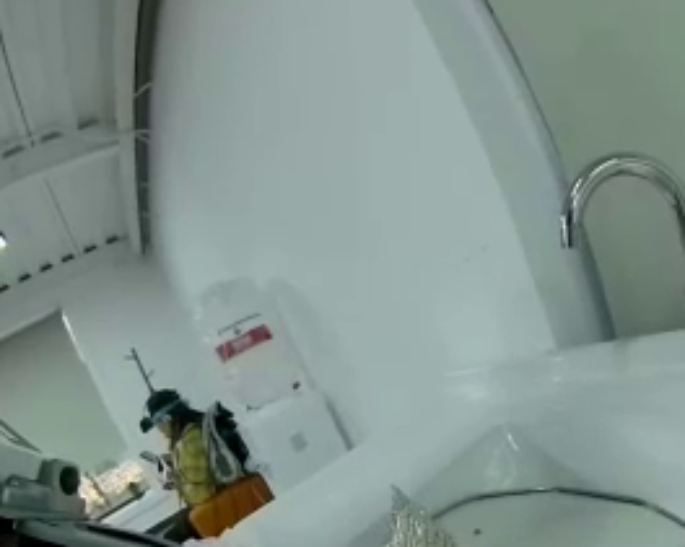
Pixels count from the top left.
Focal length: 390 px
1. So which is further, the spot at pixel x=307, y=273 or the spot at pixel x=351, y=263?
the spot at pixel x=307, y=273
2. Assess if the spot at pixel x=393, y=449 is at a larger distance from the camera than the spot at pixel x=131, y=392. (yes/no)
no
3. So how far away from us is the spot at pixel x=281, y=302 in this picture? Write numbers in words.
one hundred fifty-five centimetres
